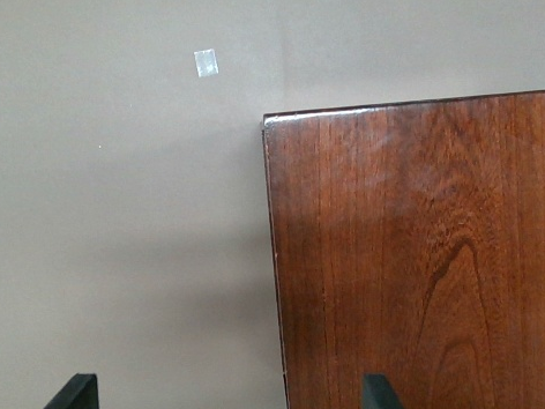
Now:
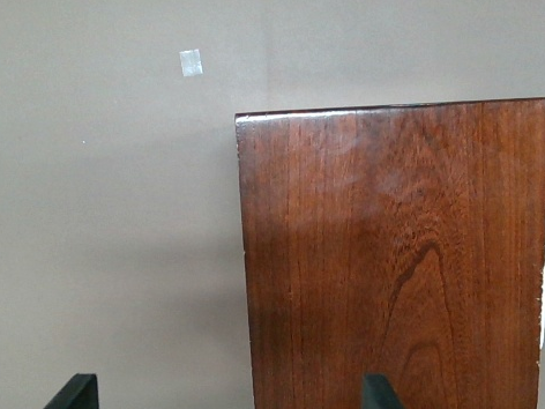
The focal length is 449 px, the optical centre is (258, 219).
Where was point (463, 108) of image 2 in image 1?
[495, 100]
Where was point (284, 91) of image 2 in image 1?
[302, 89]
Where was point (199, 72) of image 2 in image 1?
[214, 72]
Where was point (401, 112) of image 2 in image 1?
[432, 107]
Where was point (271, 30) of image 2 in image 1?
[287, 27]
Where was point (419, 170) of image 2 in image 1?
[452, 165]
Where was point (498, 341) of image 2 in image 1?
[534, 336]
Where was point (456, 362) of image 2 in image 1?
[492, 358]
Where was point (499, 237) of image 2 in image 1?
[534, 231]
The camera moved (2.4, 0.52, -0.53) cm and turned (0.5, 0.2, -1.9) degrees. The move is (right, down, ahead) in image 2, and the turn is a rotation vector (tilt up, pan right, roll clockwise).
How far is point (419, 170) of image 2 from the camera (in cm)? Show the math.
In image 1: (452, 165)
Lens distortion: small
Without the rotation = (452, 165) rotated by (-0.5, -0.2, 1.9) degrees = (452, 175)
Disparity in x = 452 - 419 = 33 px
Pixels from centre = 452 - 258 = 194 px
Depth = (focal length × move right - pixels from centre × move ahead) / disparity = (449 × 2.4 - 194 × (-0.53)) / 33 = (1077.6 - (-102.82)) / 33 = 1180.42 / 33 = 35.8 cm
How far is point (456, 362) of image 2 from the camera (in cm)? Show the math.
In image 1: (492, 358)
Lens distortion: small
Without the rotation = (492, 358) rotated by (-0.5, -0.2, 1.9) degrees = (486, 370)
Disparity in x = 486 - 456 = 30 px
Pixels from centre = 486 - 258 = 228 px
Depth = (focal length × move right - pixels from centre × move ahead) / disparity = (449 × 2.4 - 228 × (-0.53)) / 30 = (1077.6 - (-120.84)) / 30 = 1198.44 / 30 = 39.9 cm
